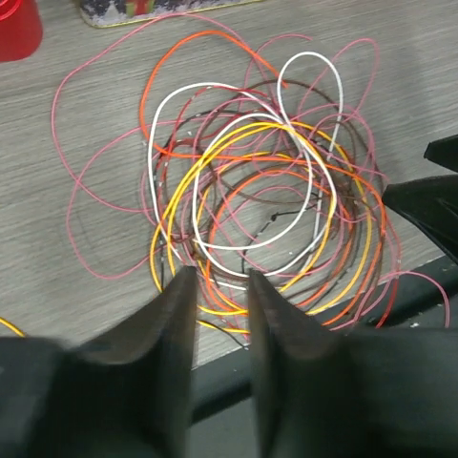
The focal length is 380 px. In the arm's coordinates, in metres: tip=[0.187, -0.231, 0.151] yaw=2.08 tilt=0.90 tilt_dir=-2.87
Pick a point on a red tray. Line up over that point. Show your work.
Red tray: at (3, 32)
Where the gripper would land: (170, 254)
Error right in the image ≈ -0.101 m
Error up in the image ≈ 0.129 m
Image right, in the arm's axes = (cos(yaw), sin(yaw)) = (cos(2.08), sin(2.08)) = (-0.487, 0.873)
Image up, in the arm's axes = (-sin(yaw), cos(yaw)) = (-0.873, -0.487)
Move = error right * image right + error up * image up = -0.101 * (-0.487, 0.873) + 0.129 * (-0.873, -0.487) = (-0.063, -0.151) m
Target = tip + move = (0.187, -0.231) + (-0.063, -0.151) = (0.124, -0.382) m
Distance to move = sqrt((-0.063)^2 + (-0.151)^2) = 0.164 m
Already lined up (within 0.02 m)? 0.164 >= 0.02, so no
